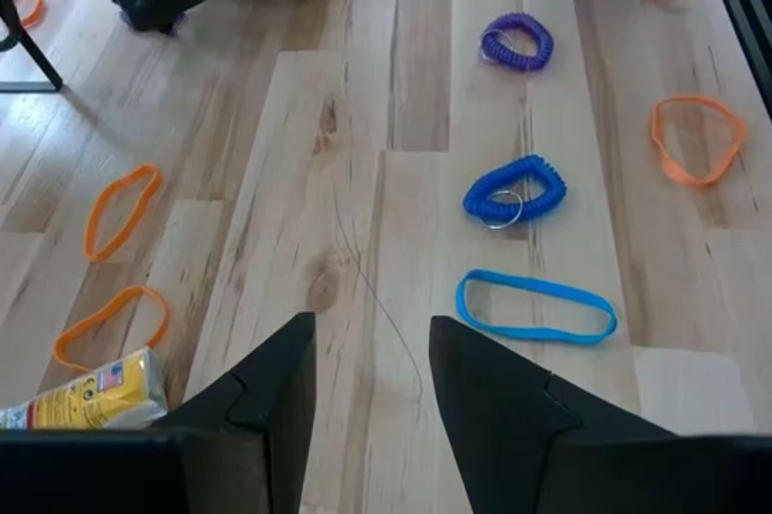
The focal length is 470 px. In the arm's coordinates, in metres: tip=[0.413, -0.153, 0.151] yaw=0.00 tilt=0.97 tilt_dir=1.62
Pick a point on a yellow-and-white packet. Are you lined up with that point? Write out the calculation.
Yellow-and-white packet: at (85, 404)
Spot straight below the gripper: (372, 462)
Error right in the image: about -0.139 m
Error up in the image: about 0.025 m
Image right, in the arm's axes = (cos(yaw), sin(yaw)) = (cos(0.00), sin(0.00)) = (1.000, 0.000)
Image up, in the arm's axes = (-sin(yaw), cos(yaw)) = (0.000, 1.000)
Move = error right * image right + error up * image up = -0.139 * (1.000, 0.000) + 0.025 * (0.000, 1.000) = (-0.139, 0.025) m
Target = tip + move = (0.413, -0.153) + (-0.139, 0.025) = (0.274, -0.128) m
Length of the move = sqrt((-0.139)^2 + 0.025^2) = 0.141 m
Lined up (within 0.02 m)? 0.141 >= 0.02, so no
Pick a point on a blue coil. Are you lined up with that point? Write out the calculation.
Blue coil: at (515, 193)
Spot straight below the gripper: (372, 462)
Error right in the image: about 0.089 m
Error up in the image: about 0.139 m
Image right, in the arm's axes = (cos(yaw), sin(yaw)) = (cos(0.00), sin(0.00)) = (1.000, 0.000)
Image up, in the arm's axes = (-sin(yaw), cos(yaw)) = (0.000, 1.000)
Move = error right * image right + error up * image up = 0.089 * (1.000, 0.000) + 0.139 * (0.000, 1.000) = (0.089, 0.139) m
Target = tip + move = (0.413, -0.153) + (0.089, 0.139) = (0.502, -0.014) m
Length of the move = sqrt(0.089^2 + 0.139^2) = 0.165 m
Lined up (within 0.02 m)? 0.165 >= 0.02, so no
